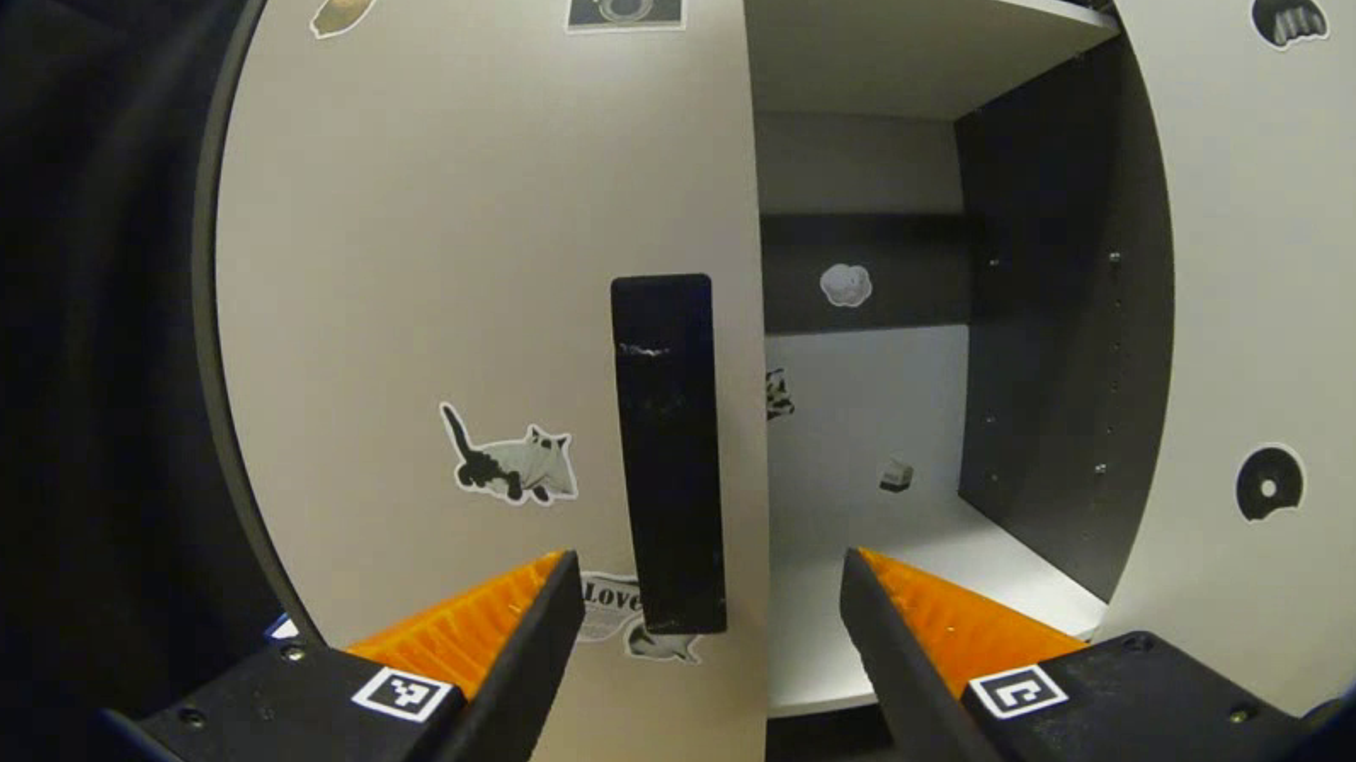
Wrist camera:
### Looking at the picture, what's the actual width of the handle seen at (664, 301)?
2.8 centimetres

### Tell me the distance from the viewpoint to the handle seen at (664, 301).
14.8 centimetres

